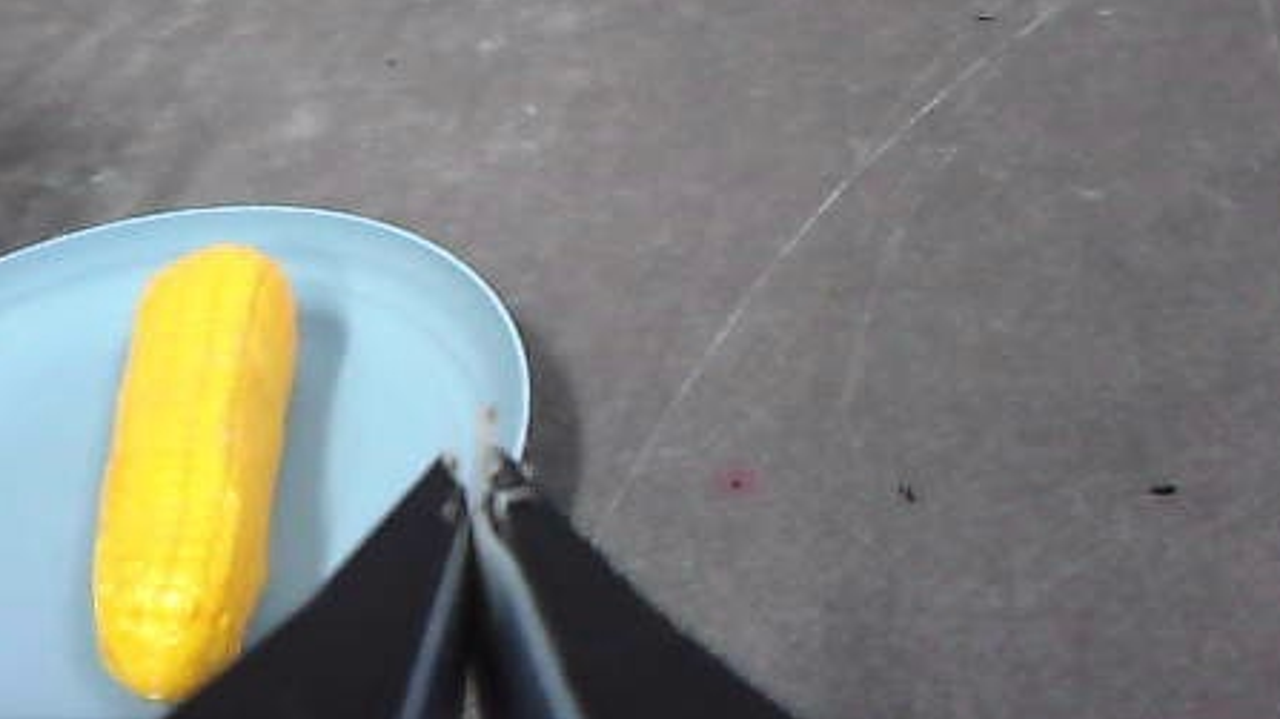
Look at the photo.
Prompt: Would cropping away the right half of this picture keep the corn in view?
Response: Yes.

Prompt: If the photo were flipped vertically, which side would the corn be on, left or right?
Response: Left.

